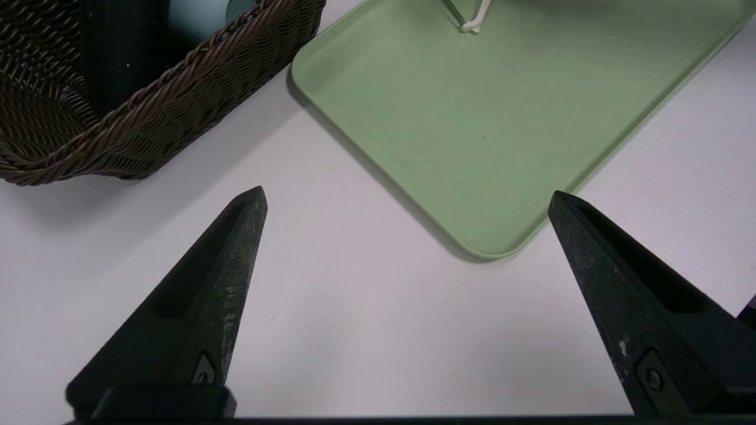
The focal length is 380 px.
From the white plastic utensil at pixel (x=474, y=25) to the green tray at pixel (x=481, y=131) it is 110 mm.
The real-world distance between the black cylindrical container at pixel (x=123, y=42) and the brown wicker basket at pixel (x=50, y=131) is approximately 99 mm.
